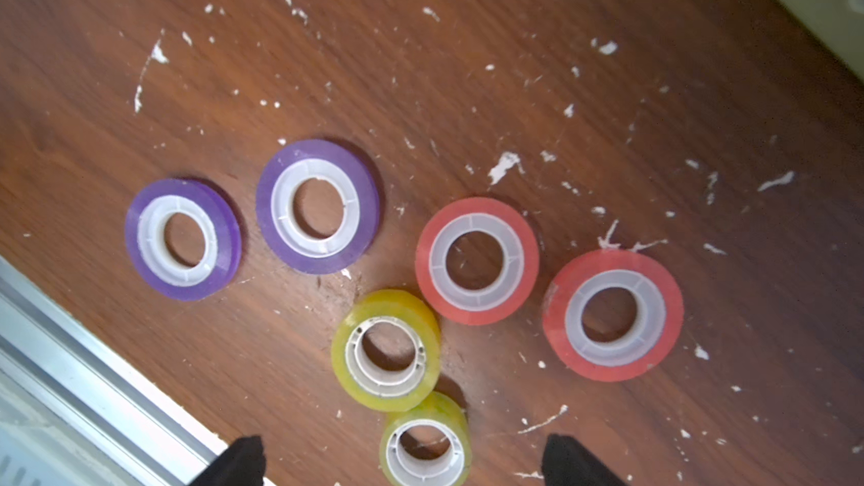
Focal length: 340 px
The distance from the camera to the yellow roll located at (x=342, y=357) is 0.155 meters.
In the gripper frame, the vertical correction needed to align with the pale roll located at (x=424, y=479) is 0.072 meters down.
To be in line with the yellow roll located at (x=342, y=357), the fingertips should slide 0.026 meters to the left.
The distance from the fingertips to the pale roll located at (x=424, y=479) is 0.084 meters.
